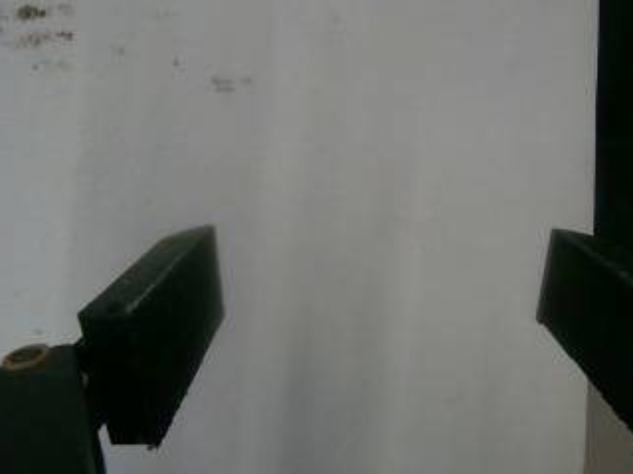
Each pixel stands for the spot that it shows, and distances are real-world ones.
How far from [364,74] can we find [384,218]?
2.44 inches

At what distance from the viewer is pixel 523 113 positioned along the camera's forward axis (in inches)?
7.22

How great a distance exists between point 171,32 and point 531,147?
16.0cm

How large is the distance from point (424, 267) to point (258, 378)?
0.084 metres

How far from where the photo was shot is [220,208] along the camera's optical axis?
18.0 cm

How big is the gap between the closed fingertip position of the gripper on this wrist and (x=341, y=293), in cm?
7.0

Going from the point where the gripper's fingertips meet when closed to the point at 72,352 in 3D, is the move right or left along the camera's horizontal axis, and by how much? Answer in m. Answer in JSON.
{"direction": "left", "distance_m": 0.054}

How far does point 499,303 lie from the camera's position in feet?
0.601

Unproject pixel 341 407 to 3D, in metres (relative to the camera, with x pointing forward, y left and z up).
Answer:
(0.181, -0.011, -0.072)

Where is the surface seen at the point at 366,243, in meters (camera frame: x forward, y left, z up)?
(0.181, -0.022, -0.003)

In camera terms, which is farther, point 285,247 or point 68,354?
point 285,247

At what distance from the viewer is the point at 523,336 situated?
0.602ft

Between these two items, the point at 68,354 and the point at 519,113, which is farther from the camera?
the point at 519,113

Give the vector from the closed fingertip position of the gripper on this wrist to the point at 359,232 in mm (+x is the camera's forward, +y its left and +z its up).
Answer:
(68, -3, 10)

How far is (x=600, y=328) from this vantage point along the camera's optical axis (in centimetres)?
8.1

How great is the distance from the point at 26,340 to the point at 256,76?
14.2cm

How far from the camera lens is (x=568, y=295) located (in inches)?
3.56

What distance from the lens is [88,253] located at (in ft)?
0.585

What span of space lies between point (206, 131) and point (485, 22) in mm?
129

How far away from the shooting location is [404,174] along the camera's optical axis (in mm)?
182

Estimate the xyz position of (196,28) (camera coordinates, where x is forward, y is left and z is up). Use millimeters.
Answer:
(179, 49, 86)

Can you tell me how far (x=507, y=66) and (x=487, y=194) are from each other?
0.188ft

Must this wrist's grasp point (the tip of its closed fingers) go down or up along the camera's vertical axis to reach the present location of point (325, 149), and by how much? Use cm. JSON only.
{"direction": "up", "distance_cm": 4.5}

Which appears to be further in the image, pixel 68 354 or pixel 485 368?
pixel 485 368

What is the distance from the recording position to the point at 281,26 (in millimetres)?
180
